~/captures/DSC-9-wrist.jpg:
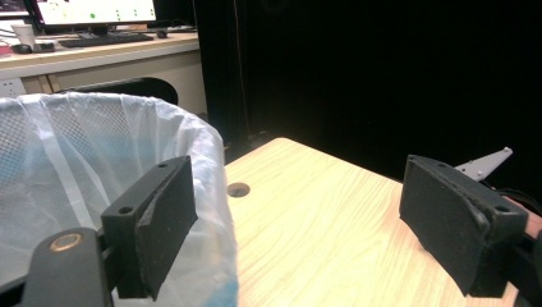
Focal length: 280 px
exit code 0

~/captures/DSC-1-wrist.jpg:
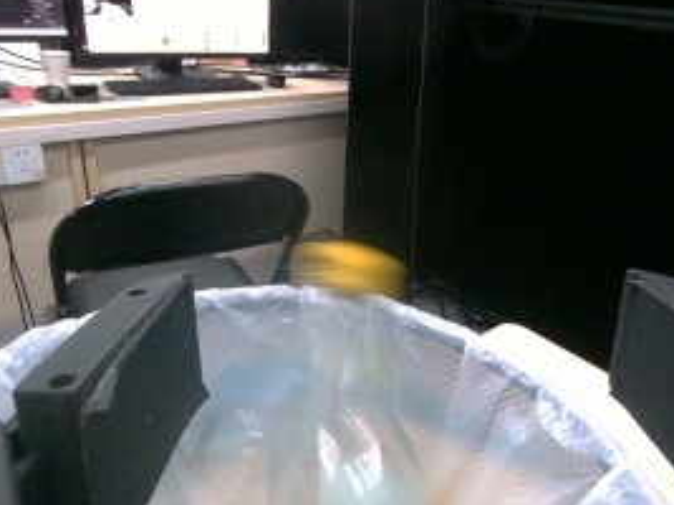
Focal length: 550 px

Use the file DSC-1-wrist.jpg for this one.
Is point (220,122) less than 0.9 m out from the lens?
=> No.
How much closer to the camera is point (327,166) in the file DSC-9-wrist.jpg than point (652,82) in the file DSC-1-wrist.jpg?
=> 0.541 m.
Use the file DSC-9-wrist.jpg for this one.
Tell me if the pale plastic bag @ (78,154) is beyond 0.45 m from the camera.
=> No.
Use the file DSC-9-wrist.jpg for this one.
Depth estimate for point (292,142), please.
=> 0.752 m.
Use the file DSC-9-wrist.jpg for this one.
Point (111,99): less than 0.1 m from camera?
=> No.
